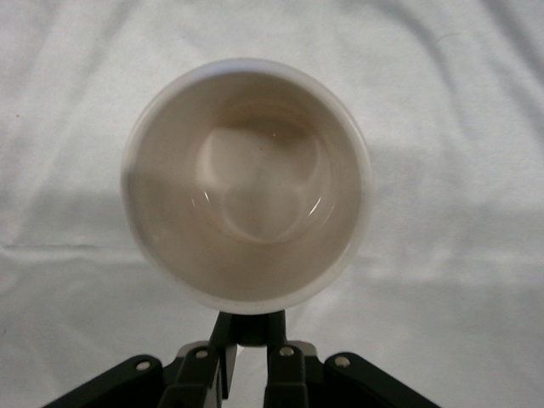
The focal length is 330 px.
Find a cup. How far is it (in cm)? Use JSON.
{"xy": [246, 178], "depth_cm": 19.4}
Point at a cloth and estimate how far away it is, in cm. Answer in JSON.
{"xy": [439, 80], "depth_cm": 25.8}
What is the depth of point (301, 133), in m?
0.189
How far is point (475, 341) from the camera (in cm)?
27.8
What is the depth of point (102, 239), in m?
0.301
